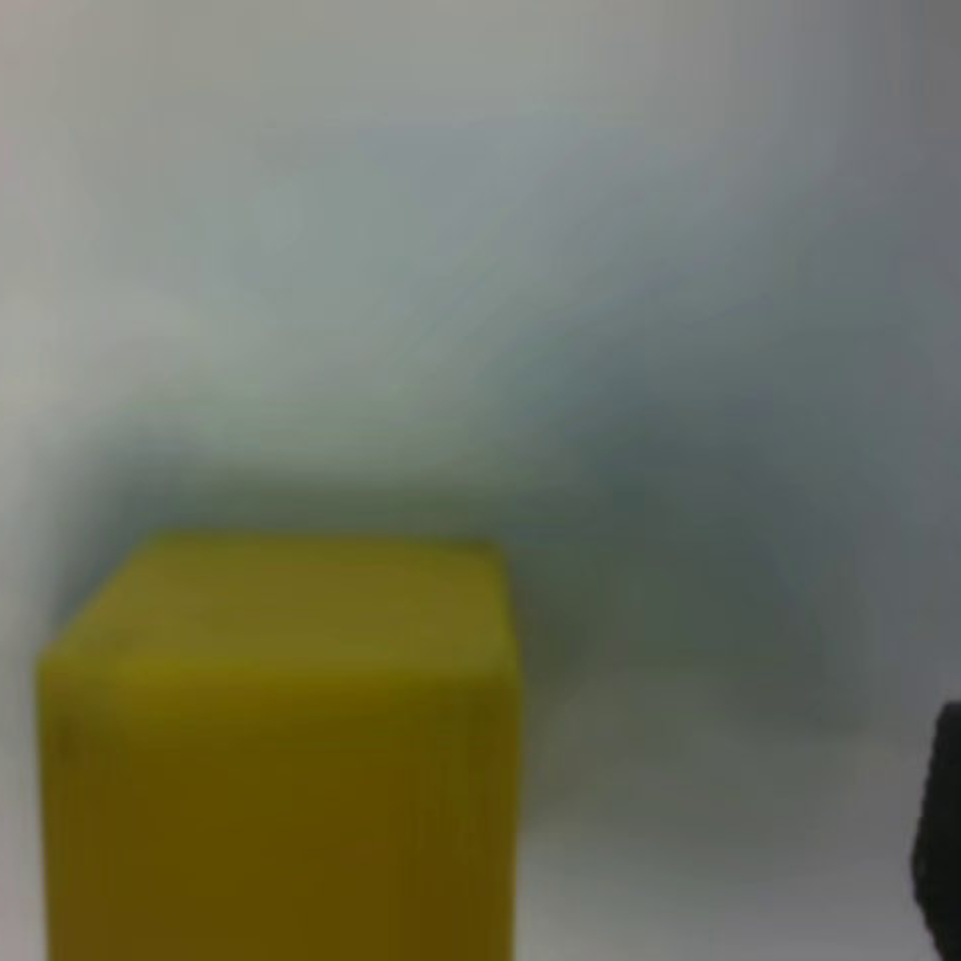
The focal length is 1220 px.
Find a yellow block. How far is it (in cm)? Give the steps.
Pixel: (279, 715)
Opposite edges: (43, 748), (517, 748)
Apparent size = 517 − 43 = 474 px
Real size ≈ 3.8 cm
Distance = focal length × real size / apparent size = 1220 × 3.8 / 474 = 9.8 cm
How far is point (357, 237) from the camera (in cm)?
12.4
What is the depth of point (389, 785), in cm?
9.9
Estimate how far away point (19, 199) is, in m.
0.123
